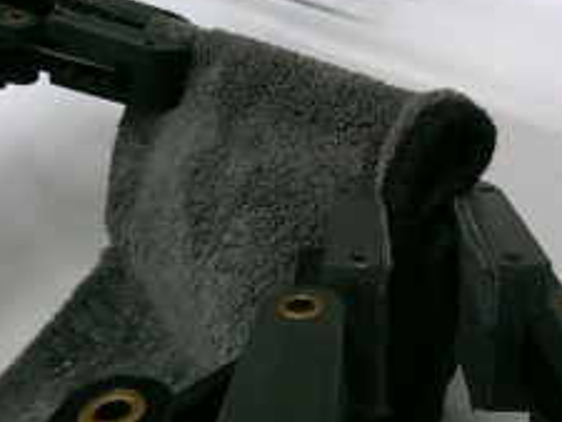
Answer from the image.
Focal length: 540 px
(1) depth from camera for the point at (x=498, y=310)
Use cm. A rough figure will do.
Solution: It's roughly 7 cm from the lens.
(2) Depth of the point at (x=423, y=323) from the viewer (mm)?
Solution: Approximately 89 mm.
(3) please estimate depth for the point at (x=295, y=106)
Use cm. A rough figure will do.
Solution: 14 cm.
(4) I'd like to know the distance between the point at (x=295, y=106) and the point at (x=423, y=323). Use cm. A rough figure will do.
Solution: roughly 7 cm
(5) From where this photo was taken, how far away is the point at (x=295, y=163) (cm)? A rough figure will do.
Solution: That's 14 cm.
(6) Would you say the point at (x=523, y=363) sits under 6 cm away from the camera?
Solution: No
